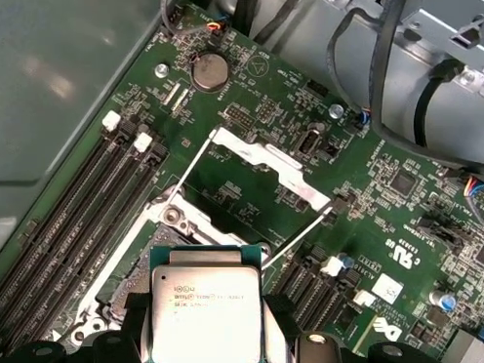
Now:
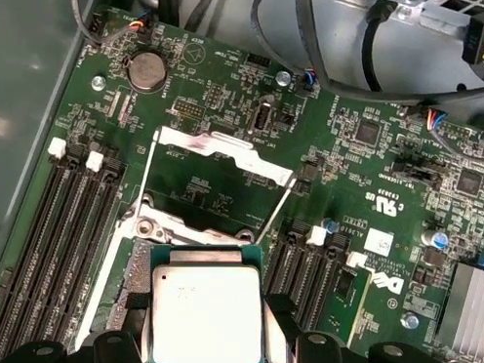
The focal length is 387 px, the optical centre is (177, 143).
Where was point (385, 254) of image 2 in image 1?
[391, 301]
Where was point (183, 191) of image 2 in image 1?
[215, 192]
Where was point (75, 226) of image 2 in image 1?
[107, 198]
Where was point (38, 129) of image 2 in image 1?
[96, 99]
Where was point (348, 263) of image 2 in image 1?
[355, 300]
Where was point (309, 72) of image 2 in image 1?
[365, 112]
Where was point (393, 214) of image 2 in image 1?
[408, 266]
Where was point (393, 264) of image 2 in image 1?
[396, 313]
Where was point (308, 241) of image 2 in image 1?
[323, 269]
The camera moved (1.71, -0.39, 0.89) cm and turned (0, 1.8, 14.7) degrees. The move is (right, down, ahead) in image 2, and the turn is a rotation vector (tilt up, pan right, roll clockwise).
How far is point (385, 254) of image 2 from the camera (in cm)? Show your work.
Match in image 1: (391, 301)
Lens distortion: small
Without the rotation = (391, 301) rotated by (0, -1.8, -14.7) degrees = (408, 241)
Shift in x = 408 − 385 = 23 px
Pixels from centre = 408 − 177 = 231 px
Depth = (focal length × move right − pixels from centre × move ahead) ÷ shift = (387 × 1.71 − 231 × 0.89) ÷ 23 = (661.77 − 205.59) ÷ 23 = 456.18 ÷ 23 = 19.8 cm
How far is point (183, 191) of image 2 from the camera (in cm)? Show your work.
Match in image 1: (215, 192)
Lens distortion: small
Without the rotation = (215, 192) rotated by (0, -1.8, -14.7) degrees = (214, 182)
Shift in x = 214 − 183 = 31 px
Pixels from centre = 214 − 177 = 37 px
Depth = (focal length × move right − pixels from centre × move ahead) ÷ shift = (387 × 1.71 − 37 × 0.89) ÷ 31 = (661.77 − 32.93) ÷ 31 = 628.84 ÷ 31 = 20.3 cm
